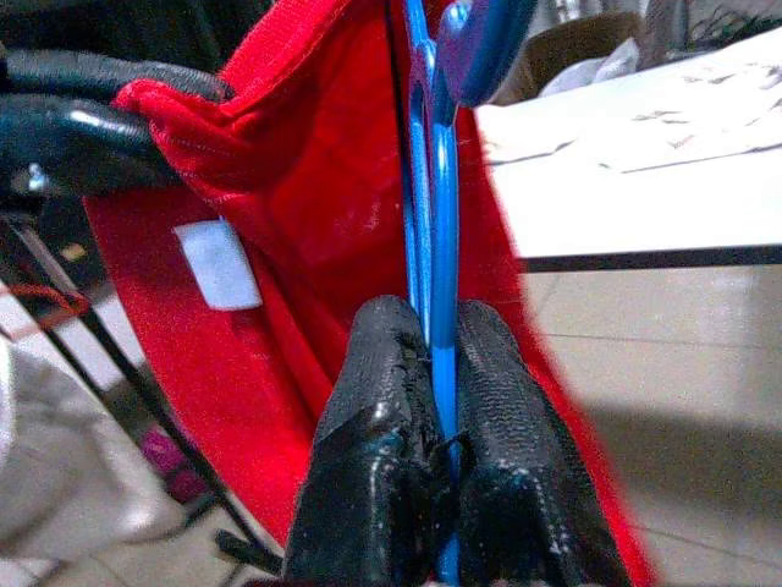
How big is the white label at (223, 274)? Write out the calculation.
Real span ≈ 2.8 cm
Edges: (200, 222), (239, 309)
Span in pixels = √((239 - 200)² + (309 - 222)²) = 95 px
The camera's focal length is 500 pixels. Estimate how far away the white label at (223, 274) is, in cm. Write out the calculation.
Depth = focal length · real span / span in pixels = 500 · 2.8 / 95 = 14.7 cm
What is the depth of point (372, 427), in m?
0.060
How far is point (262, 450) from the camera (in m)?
0.175
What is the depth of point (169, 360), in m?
0.169
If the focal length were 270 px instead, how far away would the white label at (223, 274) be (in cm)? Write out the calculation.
Depth = focal length · real span / span in pixels = 270 · 2.8 / 95 = 8.0 cm
